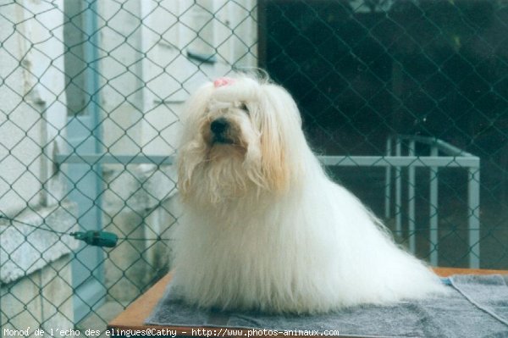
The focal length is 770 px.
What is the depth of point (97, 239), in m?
2.445
